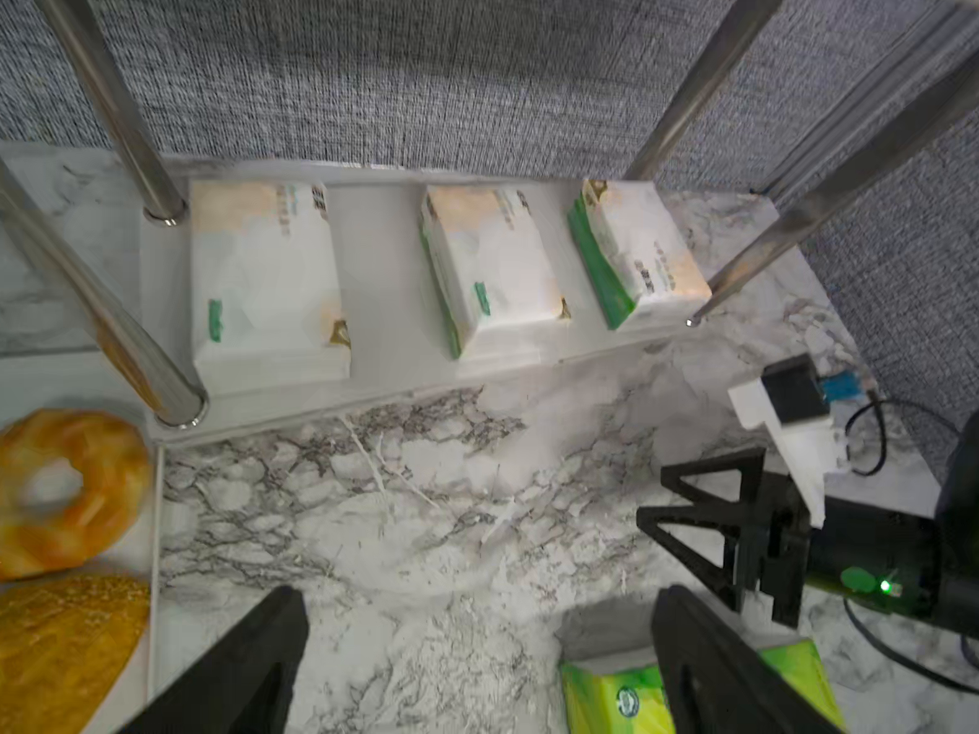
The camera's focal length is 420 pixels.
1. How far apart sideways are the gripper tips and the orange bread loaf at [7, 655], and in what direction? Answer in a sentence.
With respect to the gripper tips, the lateral displacement of the orange bread loaf at [7, 655] is 241mm left.
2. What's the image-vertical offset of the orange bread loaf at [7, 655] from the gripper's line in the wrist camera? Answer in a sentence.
In the gripper's frame, the orange bread loaf at [7, 655] sits relative to its pointing line, up or down, at 133mm down.
